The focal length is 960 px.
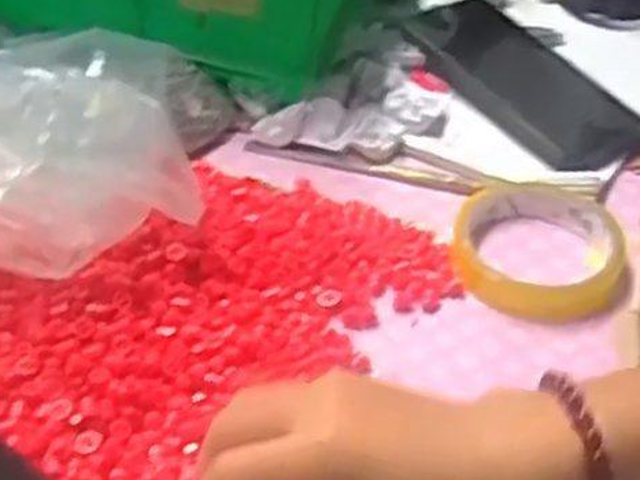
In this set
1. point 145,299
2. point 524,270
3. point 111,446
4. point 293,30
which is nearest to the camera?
point 111,446

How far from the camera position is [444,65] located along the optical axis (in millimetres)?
652

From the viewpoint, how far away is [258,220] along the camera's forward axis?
1.698ft

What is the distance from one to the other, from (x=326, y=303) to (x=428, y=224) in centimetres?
9.8

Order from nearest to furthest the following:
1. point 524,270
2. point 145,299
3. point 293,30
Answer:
point 145,299, point 524,270, point 293,30

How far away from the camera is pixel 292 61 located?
62.4cm

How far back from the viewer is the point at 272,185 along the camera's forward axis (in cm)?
57.3

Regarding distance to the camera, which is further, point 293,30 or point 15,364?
point 293,30

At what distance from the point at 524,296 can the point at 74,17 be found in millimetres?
356

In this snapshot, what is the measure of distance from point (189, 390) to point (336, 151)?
0.210 meters

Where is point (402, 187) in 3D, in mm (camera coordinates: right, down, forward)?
(49, -31, 580)

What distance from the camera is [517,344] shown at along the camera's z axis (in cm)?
48.0

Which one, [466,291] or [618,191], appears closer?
[466,291]

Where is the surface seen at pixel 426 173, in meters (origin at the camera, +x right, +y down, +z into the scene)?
(0.065, -0.040, 0.588)

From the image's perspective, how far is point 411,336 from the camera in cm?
48.6

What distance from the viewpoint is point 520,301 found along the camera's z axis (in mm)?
495

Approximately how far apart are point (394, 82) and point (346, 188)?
0.271ft

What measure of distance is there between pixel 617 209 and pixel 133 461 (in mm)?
313

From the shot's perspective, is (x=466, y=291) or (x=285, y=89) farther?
(x=285, y=89)

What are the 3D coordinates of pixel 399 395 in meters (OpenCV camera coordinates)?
(0.029, 0.057, 0.343)

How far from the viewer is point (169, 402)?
0.435 metres

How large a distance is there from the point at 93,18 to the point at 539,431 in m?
0.437

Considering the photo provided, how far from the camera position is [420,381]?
464mm
